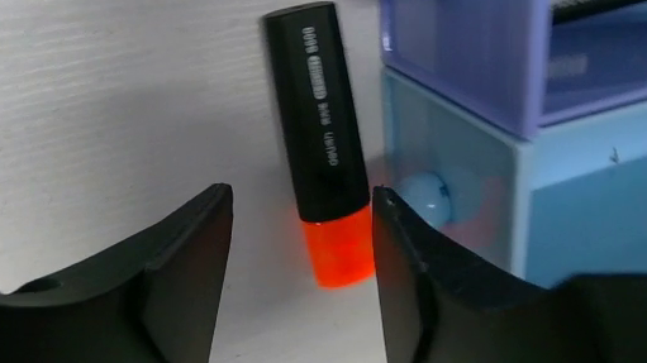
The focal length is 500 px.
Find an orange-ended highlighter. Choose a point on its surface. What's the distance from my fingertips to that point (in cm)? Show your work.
Where the fingertips would meet: pixel (300, 196), depth ≈ 14.9 cm
Orange-ended highlighter: pixel (304, 37), depth ≈ 15.3 cm
Forward = object depth - fingertip depth = 15.3 - 14.9 = 0.4 cm
Right of the fingertips ≈ 0.1 cm
Down from the fingertips ≈ -4.8 cm
Straight-line distance = sqrt(forward^2 + right^2 + down^2) = sqrt(0.4^2 + 0.1^2 + (-4.8)^2) = 4.8 cm
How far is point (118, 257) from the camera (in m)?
0.090
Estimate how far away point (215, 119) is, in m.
0.165
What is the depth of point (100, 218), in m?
0.164
